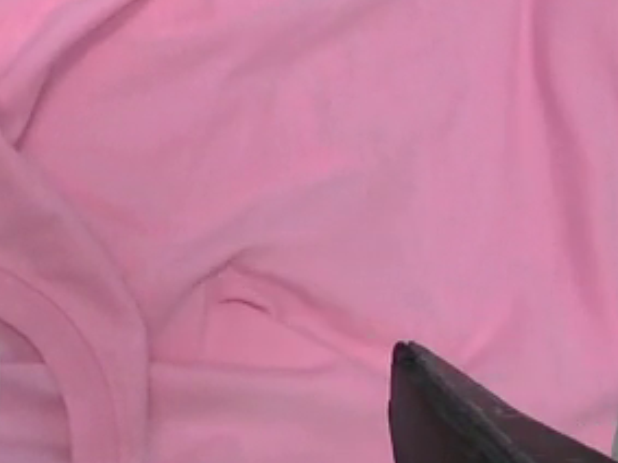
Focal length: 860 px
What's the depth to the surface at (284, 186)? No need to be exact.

Around 40 centimeters.

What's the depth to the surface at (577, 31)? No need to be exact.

Around 52 centimeters.

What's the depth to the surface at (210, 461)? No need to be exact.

Around 35 centimeters.

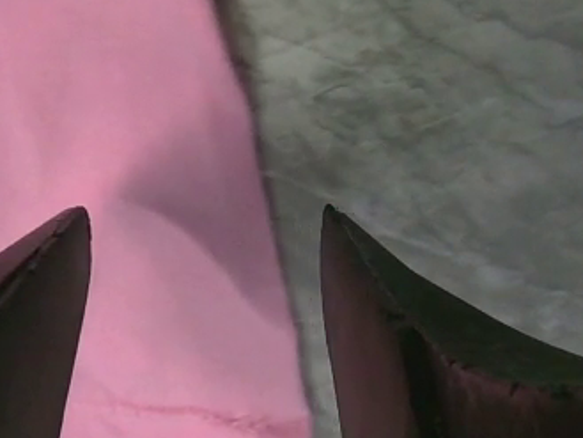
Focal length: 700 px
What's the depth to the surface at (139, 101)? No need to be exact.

Around 15 centimeters.

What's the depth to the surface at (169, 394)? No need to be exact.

Around 21 centimeters.

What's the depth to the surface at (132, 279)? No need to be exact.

Around 19 centimeters.

